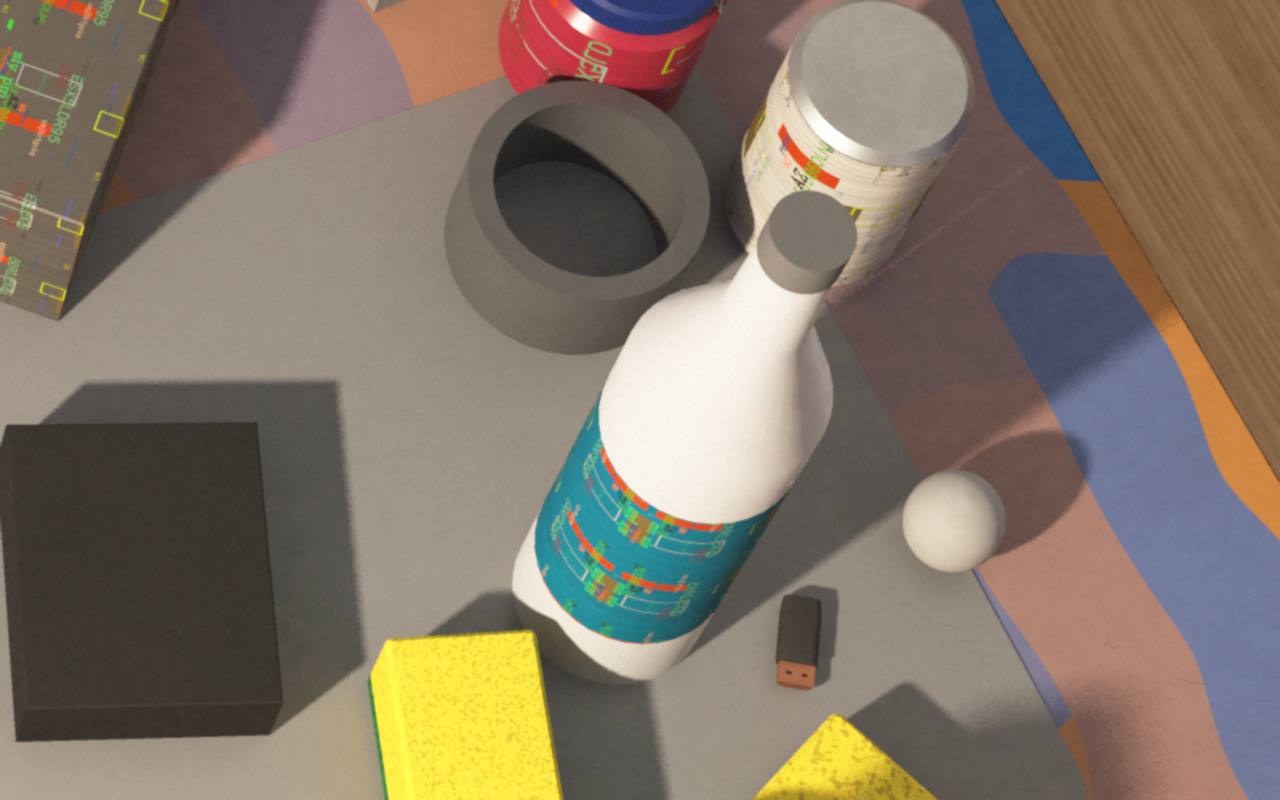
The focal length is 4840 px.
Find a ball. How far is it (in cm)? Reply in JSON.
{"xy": [954, 521], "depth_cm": 185.6}
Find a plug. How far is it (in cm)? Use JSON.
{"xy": [798, 641], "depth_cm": 185.1}
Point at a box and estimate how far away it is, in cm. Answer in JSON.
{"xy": [138, 581], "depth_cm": 177.1}
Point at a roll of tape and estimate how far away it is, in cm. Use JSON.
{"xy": [606, 147], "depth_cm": 191.3}
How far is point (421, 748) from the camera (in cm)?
176.2
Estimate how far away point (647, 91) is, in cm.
190.2
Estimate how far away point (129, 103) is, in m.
1.803
